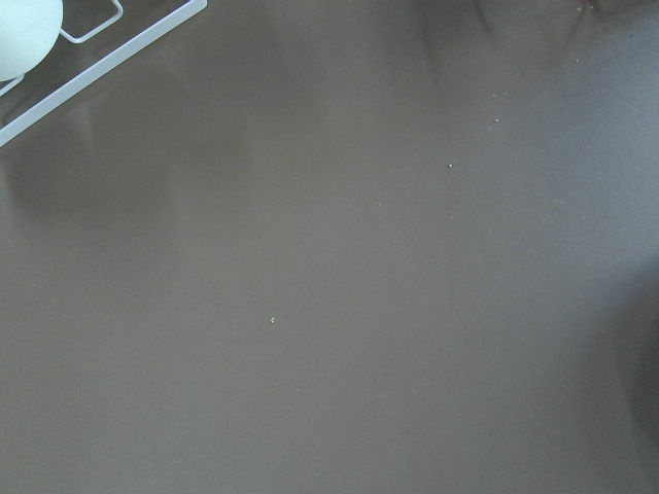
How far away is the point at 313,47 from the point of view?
36.0 centimetres

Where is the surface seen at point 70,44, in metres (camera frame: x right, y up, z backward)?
(-0.196, 0.155, -0.361)

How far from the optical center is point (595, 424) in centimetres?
33.8

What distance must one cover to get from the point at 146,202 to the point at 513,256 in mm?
270

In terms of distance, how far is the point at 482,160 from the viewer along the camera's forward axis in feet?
1.16

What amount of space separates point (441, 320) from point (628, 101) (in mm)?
216

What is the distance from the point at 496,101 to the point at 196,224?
0.24 meters

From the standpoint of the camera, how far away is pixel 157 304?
34.6cm

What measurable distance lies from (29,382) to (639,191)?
0.46m

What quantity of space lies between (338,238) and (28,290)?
229mm

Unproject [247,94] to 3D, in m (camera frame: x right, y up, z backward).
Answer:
(-0.061, 0.116, -0.358)

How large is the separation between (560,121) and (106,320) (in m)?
0.36

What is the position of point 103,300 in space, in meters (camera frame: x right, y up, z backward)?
(-0.164, -0.036, -0.346)

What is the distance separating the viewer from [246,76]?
35.9cm

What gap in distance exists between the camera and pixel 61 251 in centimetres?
34.9

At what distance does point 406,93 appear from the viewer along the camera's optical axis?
357mm

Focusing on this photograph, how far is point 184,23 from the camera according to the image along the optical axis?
362mm

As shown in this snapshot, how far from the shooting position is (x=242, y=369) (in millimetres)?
342
